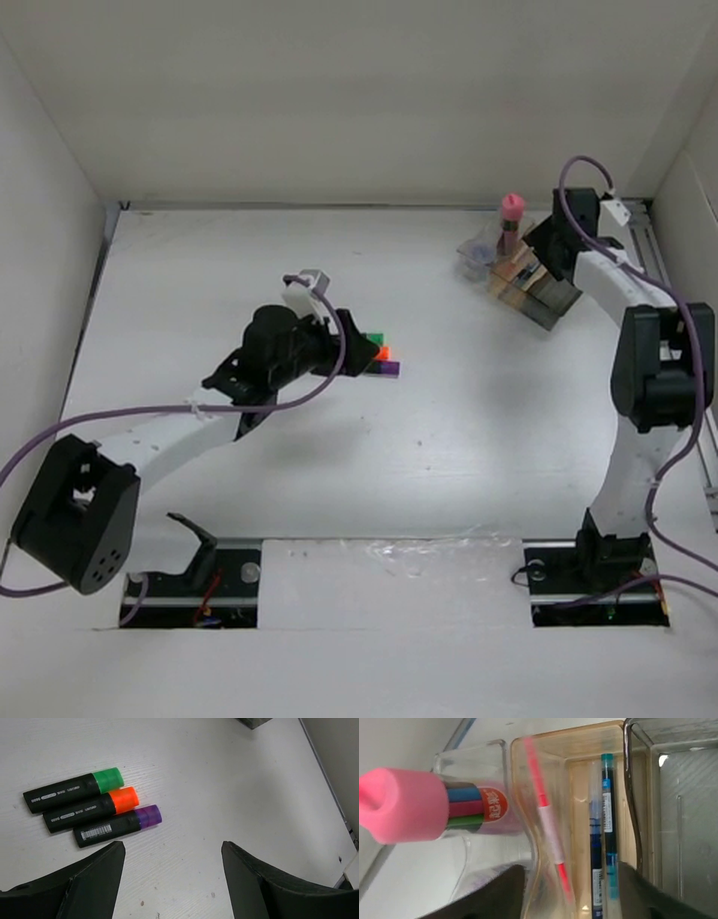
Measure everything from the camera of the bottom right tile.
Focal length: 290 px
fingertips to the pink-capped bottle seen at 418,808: 8.7 centimeters
